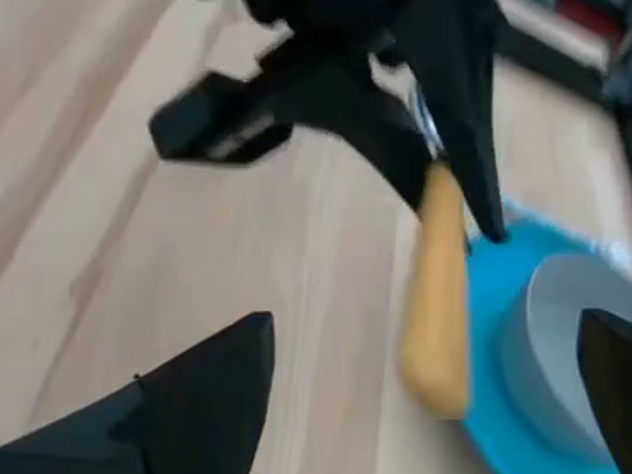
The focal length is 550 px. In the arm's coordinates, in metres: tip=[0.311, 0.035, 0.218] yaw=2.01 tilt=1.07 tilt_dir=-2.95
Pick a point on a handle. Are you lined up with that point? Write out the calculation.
Handle: pixel (434, 366)
Spot straight below the gripper: (423, 333)
Error right in the picture ≈ -0.005 m
Error up in the picture ≈ -0.012 m
Picture right, in the arm's axes = (cos(yaw), sin(yaw)) = (cos(2.01), sin(2.01)) = (-0.425, 0.905)
Picture up, in the arm's axes = (-sin(yaw), cos(yaw)) = (-0.905, -0.425)
Move = error right * picture right + error up * picture up = -0.005 * (-0.425, 0.905) + (-0.012) * (-0.905, -0.425) = (0.013, 0.001) m
Goal = tip + move = (0.311, 0.035) + (0.013, 0.001) = (0.324, 0.036) m
Length of the move = sqrt(0.013^2 + 0.001^2) = 0.013 m
Lined up (within 0.02 m)? 0.013 < 0.02, so yes
